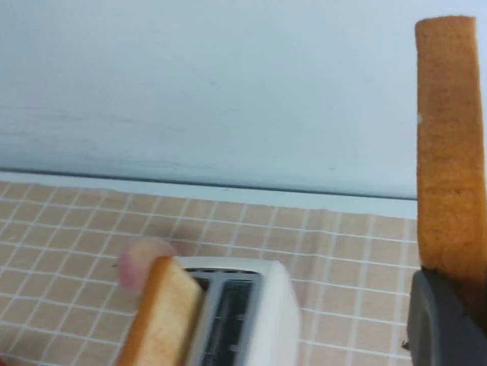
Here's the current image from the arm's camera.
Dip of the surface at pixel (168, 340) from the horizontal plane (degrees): 85
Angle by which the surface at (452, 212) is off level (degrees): 32
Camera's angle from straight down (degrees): 42
